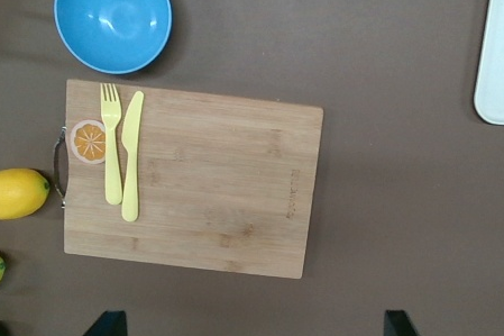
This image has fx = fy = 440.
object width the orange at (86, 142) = 4.8 cm
